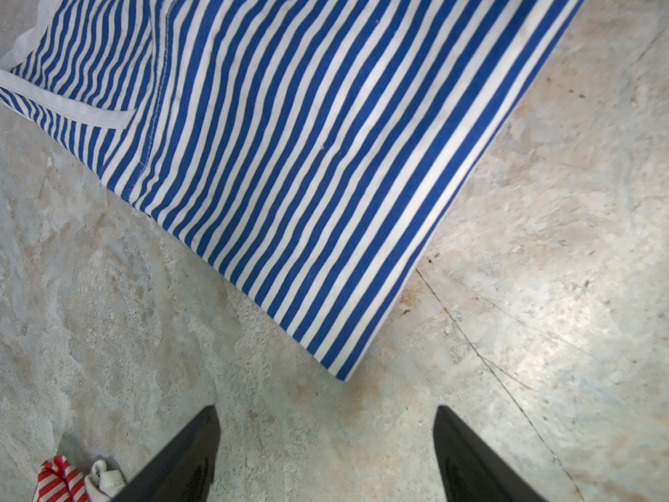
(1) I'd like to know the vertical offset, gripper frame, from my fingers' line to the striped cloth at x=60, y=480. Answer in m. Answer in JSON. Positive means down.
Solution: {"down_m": 0.148}
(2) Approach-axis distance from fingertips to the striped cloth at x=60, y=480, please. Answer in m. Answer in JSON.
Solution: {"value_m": 0.060}
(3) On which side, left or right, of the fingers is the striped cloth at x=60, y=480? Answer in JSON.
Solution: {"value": "left"}
